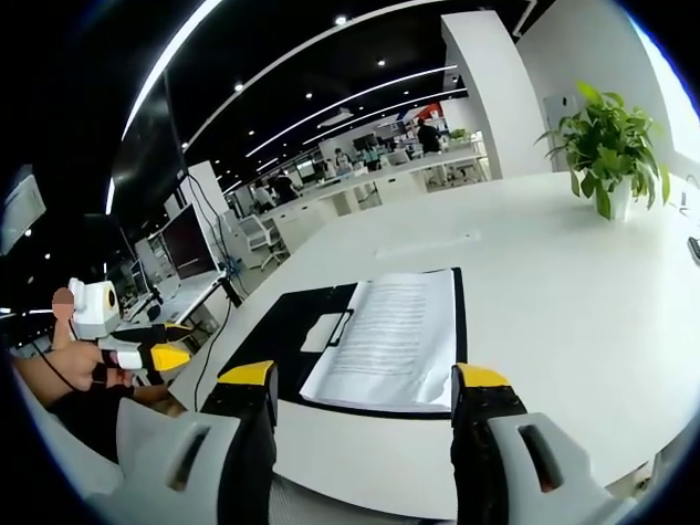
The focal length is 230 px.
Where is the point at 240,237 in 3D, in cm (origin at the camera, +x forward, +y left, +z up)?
(342.6, 174.6, 41.0)

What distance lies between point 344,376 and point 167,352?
0.240 metres

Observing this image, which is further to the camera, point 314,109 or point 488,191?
point 314,109

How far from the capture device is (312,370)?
0.342 metres

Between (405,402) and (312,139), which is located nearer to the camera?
(405,402)

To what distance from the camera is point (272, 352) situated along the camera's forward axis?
17.28 inches

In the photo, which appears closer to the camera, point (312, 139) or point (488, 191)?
point (488, 191)

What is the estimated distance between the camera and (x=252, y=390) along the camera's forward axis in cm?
10.8

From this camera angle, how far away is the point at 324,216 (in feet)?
9.466

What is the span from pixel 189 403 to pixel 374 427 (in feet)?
1.389

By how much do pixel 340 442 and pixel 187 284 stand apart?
778 millimetres

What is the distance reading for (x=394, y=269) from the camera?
55.6 centimetres

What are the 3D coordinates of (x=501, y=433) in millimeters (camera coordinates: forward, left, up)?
(59, -60, -69)

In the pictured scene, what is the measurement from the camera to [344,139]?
226.42 inches

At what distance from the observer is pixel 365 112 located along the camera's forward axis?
559.7 centimetres

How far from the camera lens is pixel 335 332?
41.4cm

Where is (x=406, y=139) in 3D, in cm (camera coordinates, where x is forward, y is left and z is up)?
(452.7, -121.4, 270.6)

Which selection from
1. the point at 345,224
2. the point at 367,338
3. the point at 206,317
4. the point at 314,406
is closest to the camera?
the point at 314,406

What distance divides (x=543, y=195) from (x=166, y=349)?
40.96 inches

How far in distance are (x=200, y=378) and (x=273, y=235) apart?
10.163ft

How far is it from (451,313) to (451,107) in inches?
274.94

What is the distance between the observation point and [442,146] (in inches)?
155.07

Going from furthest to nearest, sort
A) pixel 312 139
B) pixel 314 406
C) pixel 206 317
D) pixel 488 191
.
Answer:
pixel 312 139, pixel 206 317, pixel 488 191, pixel 314 406
